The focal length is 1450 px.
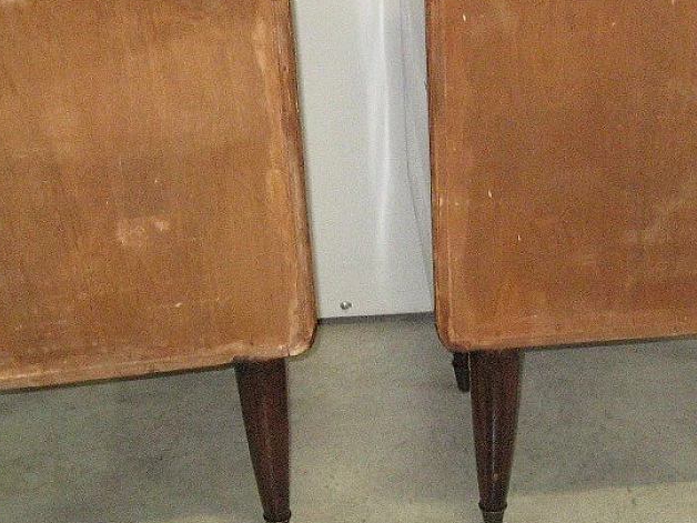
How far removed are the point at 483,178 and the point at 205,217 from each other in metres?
0.27

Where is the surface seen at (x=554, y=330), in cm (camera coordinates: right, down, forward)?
(21, 7, 147)

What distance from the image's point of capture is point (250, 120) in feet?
4.43

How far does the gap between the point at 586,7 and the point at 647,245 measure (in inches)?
10.2

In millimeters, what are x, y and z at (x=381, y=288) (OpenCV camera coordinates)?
(46, 37, 2060)

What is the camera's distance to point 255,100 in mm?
1342

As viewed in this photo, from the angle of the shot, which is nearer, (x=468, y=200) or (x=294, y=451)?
(x=468, y=200)

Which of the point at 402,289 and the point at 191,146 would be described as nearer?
the point at 191,146

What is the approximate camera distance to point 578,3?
1.31 meters

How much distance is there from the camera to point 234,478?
178 centimetres

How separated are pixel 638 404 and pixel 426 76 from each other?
68cm

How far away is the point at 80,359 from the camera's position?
146 centimetres

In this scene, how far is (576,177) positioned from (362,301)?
0.72 m

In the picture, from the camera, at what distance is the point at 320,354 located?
2.02 metres

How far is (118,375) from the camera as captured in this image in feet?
4.87

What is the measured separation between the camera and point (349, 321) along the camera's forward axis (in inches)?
82.0

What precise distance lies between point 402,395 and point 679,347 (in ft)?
1.28

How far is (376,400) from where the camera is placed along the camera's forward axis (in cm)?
190

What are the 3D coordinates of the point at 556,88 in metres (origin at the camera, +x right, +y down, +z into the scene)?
(0.19, -0.16, 1.34)

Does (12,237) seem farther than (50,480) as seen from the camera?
No

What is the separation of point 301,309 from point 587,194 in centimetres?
31
